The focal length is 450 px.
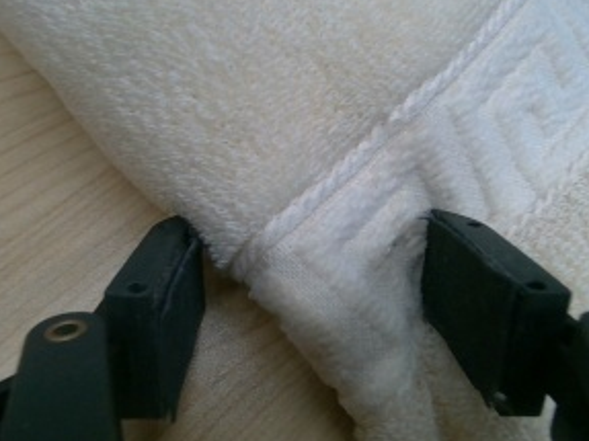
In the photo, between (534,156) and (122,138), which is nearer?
(122,138)

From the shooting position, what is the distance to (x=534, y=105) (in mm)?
142

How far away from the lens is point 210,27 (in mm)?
97

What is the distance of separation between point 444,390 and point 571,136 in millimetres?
96

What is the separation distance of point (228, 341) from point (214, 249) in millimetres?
28

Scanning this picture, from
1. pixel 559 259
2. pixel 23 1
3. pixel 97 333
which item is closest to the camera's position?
pixel 97 333

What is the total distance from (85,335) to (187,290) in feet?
0.07

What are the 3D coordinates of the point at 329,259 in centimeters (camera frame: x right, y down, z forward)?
(0.7, 0.8, 9.0)

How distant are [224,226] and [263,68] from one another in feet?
0.13

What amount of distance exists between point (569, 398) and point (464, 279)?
0.02 metres

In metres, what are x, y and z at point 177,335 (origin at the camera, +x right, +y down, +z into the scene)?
(-0.020, 0.020, 0.075)

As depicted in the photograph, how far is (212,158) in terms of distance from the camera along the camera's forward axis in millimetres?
90

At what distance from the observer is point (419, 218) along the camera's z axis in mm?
102

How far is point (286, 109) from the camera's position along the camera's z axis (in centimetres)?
10.0

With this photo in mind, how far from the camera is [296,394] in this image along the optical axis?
0.10 m

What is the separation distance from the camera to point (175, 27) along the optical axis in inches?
3.67

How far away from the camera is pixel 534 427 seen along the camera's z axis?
8.6 centimetres

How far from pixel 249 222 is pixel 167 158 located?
0.02 meters

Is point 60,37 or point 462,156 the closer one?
point 60,37

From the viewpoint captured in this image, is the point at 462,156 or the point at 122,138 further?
the point at 462,156

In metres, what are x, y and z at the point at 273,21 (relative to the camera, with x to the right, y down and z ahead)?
(-0.005, -0.048, 0.107)

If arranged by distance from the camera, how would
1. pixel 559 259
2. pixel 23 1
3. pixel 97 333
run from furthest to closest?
pixel 559 259, pixel 23 1, pixel 97 333

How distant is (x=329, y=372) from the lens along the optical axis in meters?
0.09
